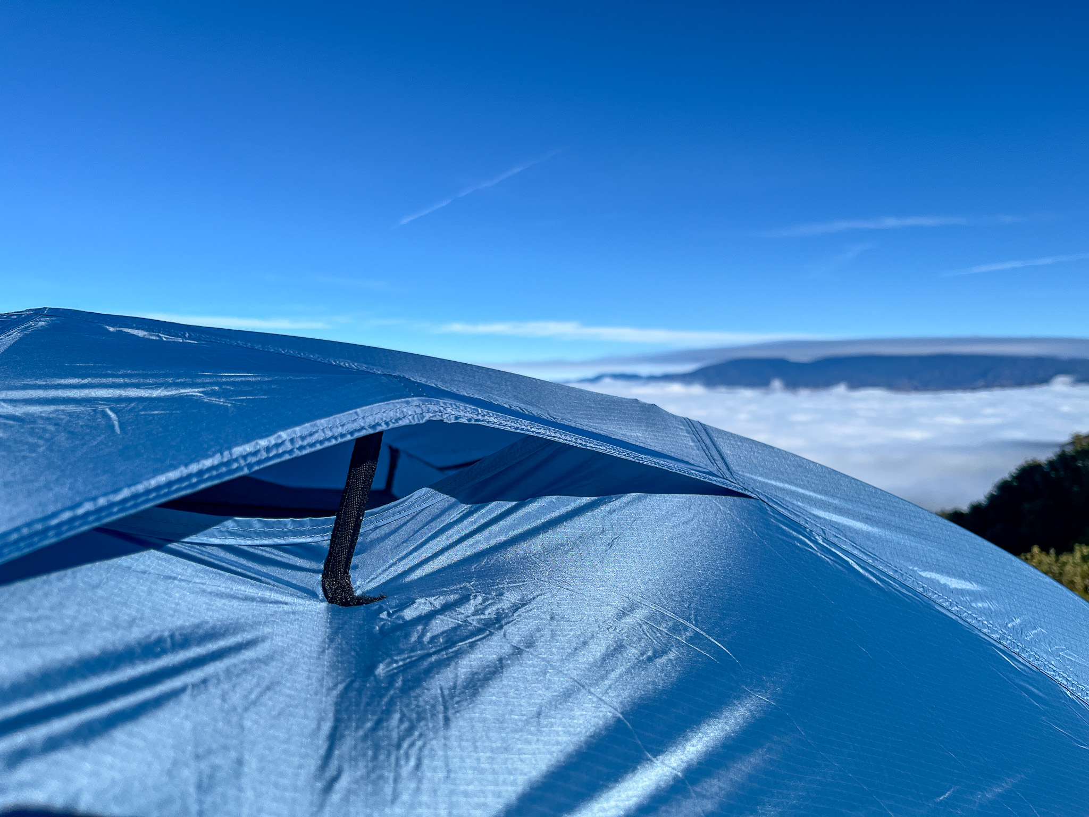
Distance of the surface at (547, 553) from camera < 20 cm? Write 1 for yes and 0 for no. 0
